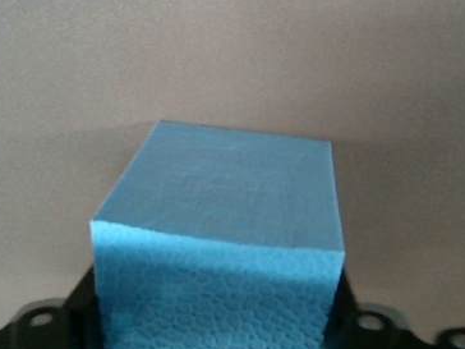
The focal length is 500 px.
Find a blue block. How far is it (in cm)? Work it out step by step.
Pixel: (216, 234)
Opposite edges: (95, 263), (343, 263)
Size in pixels = 343 - 95 = 248 px
Real size ≈ 5.8 cm
Depth = focal length · real size / size in pixels = 500 · 5.8 / 248 = 11.7 cm
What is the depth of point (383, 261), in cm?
17.5
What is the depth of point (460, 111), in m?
0.153
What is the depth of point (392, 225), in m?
0.169
